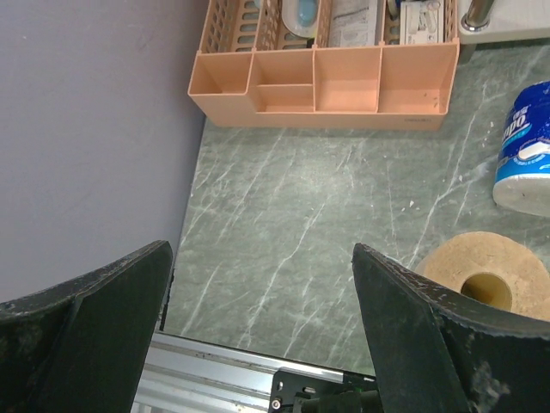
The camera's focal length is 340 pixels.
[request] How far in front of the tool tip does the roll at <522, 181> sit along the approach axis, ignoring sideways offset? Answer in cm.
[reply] The roll at <522, 181>: 15 cm.
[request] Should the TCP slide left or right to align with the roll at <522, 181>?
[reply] I'd say right.
